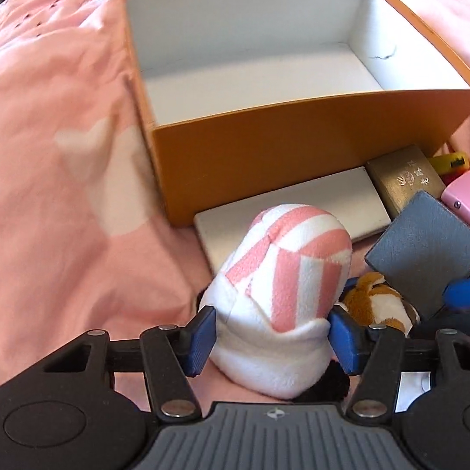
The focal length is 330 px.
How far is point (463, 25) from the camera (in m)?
0.327
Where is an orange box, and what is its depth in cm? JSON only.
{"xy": [270, 78], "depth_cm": 34.0}
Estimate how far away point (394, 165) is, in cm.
27.1
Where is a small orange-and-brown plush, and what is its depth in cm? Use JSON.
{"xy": [372, 301], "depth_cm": 20.1}
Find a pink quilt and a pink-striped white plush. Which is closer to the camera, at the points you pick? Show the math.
Pink quilt: pixel (37, 165), depth: about 15.9 cm
Pink-striped white plush: pixel (274, 291), depth: about 13.3 cm
Depths: 13.3 < 15.9
Closer to the camera: pink-striped white plush
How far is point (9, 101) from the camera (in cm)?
16.3
